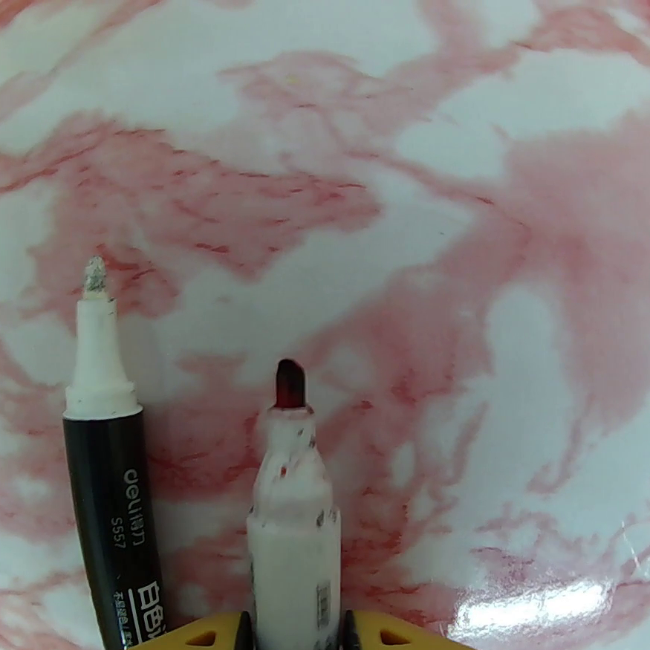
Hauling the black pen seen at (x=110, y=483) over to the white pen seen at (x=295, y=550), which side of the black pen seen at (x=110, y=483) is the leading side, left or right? Right
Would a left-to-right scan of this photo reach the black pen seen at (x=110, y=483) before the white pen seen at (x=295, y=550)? Yes
